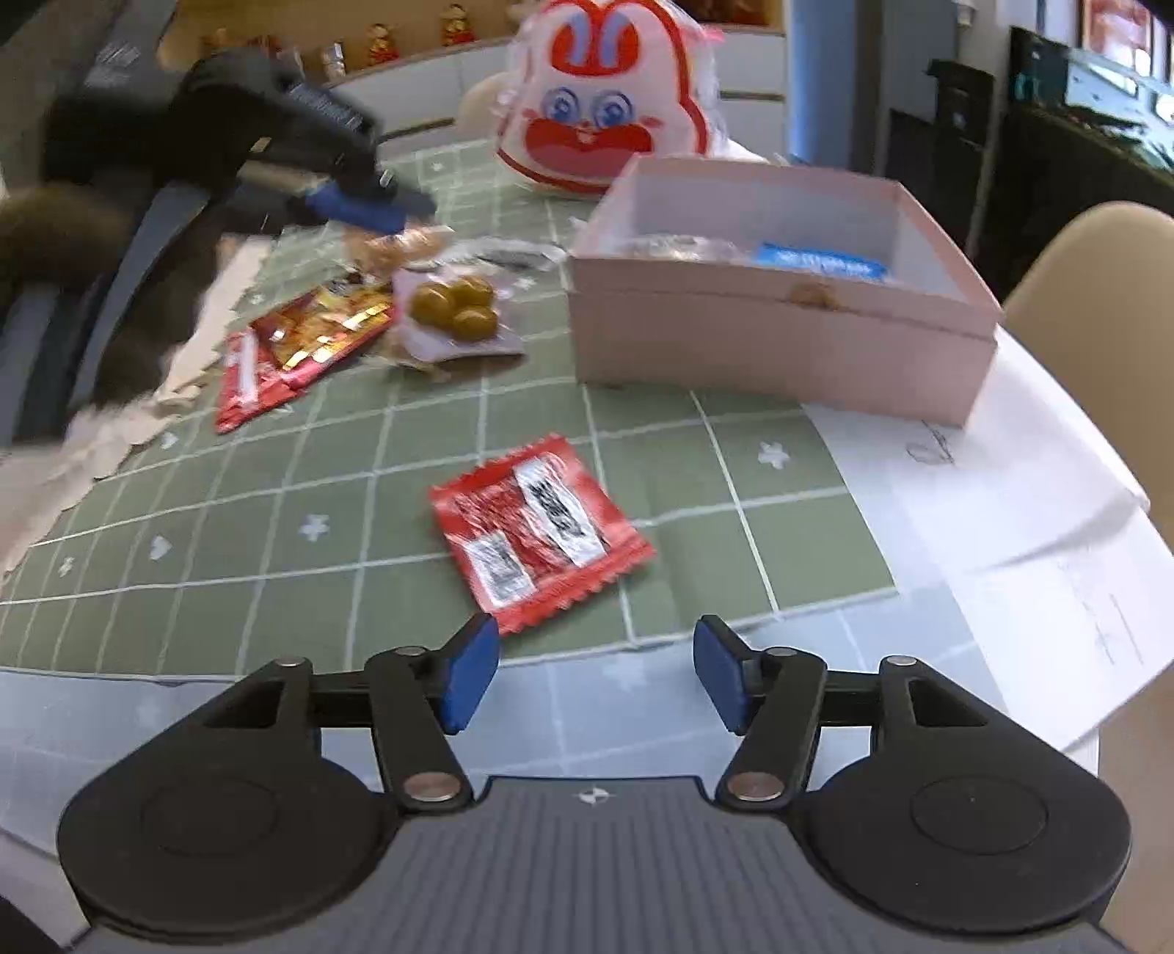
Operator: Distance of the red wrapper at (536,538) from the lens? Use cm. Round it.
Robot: From where the picture was taken, the red wrapper at (536,538) is about 19cm away.
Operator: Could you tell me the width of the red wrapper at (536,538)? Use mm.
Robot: In reality, the red wrapper at (536,538) is 59mm wide.
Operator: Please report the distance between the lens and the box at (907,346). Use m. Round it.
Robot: The z-distance from the camera to the box at (907,346) is 0.21m.
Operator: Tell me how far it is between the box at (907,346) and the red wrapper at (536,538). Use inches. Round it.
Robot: The Euclidean distance from the box at (907,346) to the red wrapper at (536,538) measures 7in.
